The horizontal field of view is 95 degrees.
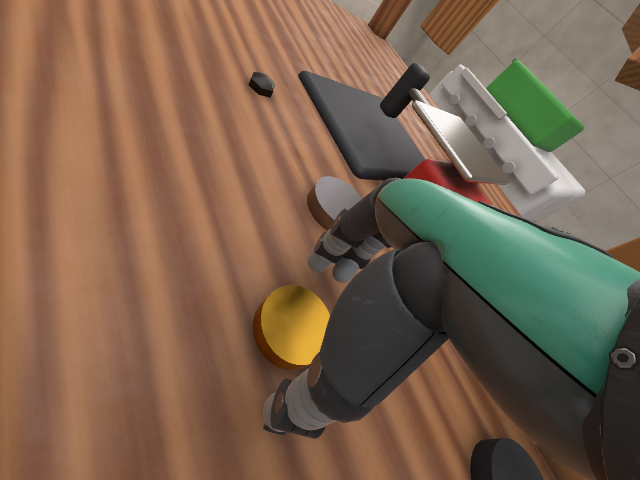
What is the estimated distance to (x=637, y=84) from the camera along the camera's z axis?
1.306 metres

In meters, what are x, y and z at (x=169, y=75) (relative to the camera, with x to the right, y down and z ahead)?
(-0.159, -0.173, 0.311)

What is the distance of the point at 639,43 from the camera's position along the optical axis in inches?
50.75

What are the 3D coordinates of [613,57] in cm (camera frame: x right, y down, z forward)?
(205.7, -127.9, 206.8)

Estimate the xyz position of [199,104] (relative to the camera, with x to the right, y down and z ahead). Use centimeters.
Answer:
(-12.8, -14.3, 31.2)

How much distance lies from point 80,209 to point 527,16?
11.173 feet

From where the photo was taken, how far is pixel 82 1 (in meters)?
0.300

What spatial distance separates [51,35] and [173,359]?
0.984 ft

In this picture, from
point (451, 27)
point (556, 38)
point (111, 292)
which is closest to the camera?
point (111, 292)

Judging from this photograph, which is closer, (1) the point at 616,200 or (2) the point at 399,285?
(2) the point at 399,285

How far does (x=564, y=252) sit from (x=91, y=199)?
25.4 cm

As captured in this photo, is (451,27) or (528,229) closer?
(528,229)

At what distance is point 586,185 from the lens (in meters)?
2.236

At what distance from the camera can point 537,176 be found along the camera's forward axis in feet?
3.418

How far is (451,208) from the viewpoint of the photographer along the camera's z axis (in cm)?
10.1

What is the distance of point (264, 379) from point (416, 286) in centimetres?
15.2

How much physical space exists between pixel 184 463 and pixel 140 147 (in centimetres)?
22.8

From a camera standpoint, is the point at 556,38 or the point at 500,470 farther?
the point at 556,38

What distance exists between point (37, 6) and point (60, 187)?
206 millimetres

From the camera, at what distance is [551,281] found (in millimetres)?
65

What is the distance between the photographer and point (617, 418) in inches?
1.93

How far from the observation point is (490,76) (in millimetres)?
2651

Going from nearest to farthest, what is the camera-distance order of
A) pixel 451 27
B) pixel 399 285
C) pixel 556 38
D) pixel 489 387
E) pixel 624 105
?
pixel 489 387, pixel 399 285, pixel 451 27, pixel 624 105, pixel 556 38
